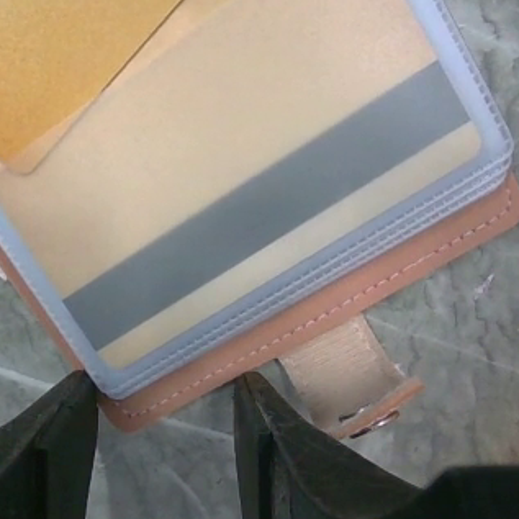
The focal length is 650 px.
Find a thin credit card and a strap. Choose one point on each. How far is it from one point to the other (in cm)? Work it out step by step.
Thin credit card: pixel (10, 17), depth ≈ 11.3 cm
Strap: pixel (352, 390), depth ≈ 15.3 cm
Gap across the image ≈ 10.0 cm
Depth gap = 15.3 − 11.3 = 4.0 cm
Distance = √(gap across the image² + depth gap²) = √(10.0² + 4.0²) = 10.8 cm
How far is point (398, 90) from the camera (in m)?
0.118
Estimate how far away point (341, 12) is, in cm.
11.4
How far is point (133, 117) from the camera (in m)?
0.120
